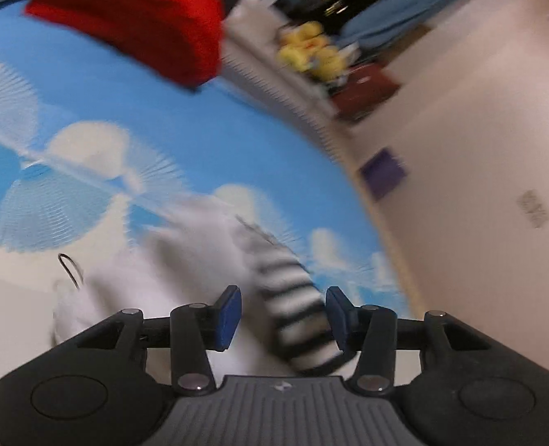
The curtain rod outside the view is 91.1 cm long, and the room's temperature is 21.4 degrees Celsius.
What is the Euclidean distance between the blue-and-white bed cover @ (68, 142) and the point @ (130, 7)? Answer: 36.9 centimetres.
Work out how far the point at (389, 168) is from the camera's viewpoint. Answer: 146.8 centimetres.
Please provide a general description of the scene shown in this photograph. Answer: A black gripper reaches in from the bottom of the view towards a crumpled pale cloth with dark stripes. The cloth lies on a blue patterned covering that resembles bedding, with a red object near the upper left. Beyond the edge of the covering is a pale floor with several blurred items on it.
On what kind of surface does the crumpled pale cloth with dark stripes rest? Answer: The crumpled cloth rests on a blue surface patterned with pale round shapes.
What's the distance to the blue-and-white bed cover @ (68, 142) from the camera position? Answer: 38.4 centimetres.
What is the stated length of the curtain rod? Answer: The stated length of the curtain rod is 91.1 cm.
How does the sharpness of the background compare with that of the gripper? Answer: The background is noticeably blurred, whereas the gripper appears comparatively sharp.
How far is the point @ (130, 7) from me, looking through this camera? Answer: 49.9 centimetres.
